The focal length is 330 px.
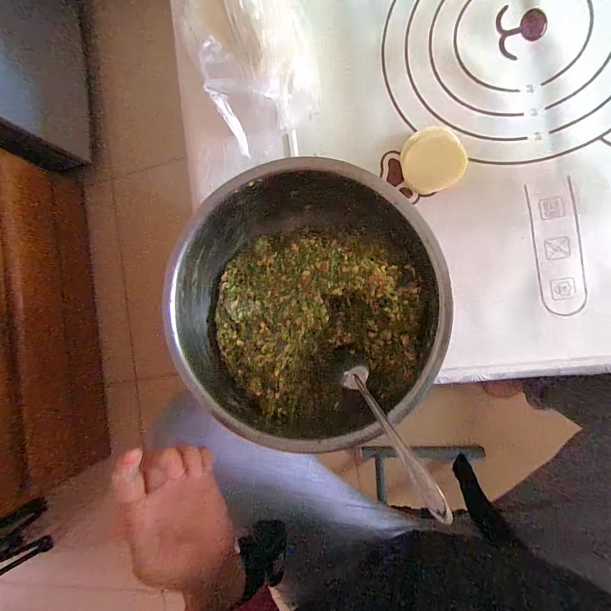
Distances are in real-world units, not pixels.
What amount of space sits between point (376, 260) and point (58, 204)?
3.252 ft

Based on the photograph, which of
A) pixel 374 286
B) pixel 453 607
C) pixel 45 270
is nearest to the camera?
pixel 374 286

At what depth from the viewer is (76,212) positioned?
3.180 feet

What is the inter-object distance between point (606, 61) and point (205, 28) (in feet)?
1.349

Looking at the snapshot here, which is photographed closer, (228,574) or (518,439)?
(228,574)

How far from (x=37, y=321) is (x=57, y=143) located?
1.727 feet

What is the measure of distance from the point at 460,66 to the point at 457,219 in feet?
0.537

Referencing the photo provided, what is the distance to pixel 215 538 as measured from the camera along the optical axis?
0.288 metres

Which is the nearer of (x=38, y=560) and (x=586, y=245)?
(x=586, y=245)

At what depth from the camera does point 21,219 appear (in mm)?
818

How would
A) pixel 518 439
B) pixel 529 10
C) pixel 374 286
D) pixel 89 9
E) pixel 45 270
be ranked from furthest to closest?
pixel 89 9 > pixel 45 270 > pixel 518 439 > pixel 529 10 > pixel 374 286

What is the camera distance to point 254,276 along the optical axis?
1.174 feet

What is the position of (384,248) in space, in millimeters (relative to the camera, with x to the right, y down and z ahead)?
(78, -56, 329)

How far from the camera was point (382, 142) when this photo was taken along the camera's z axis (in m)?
0.375

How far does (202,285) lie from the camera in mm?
371

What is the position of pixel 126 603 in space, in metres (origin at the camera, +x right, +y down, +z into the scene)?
(-0.794, 1.324, 1.481)

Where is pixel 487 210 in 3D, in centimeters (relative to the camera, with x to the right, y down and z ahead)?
(18.9, -9.9, 34.6)

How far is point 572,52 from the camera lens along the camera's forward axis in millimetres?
327

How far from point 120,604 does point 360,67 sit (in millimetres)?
2112

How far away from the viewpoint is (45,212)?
2.891ft

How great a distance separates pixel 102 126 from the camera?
1.030m
